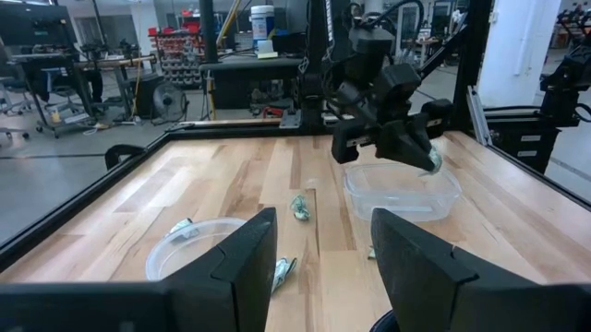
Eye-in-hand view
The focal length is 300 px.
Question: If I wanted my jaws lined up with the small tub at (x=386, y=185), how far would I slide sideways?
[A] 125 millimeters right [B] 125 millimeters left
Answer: A

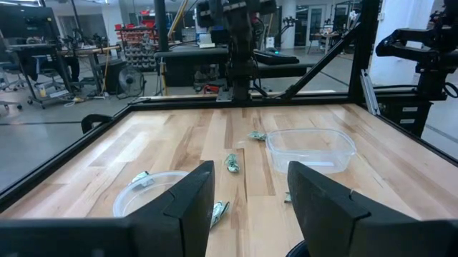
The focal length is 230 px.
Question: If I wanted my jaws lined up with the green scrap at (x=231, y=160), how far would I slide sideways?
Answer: 11 millimeters left.

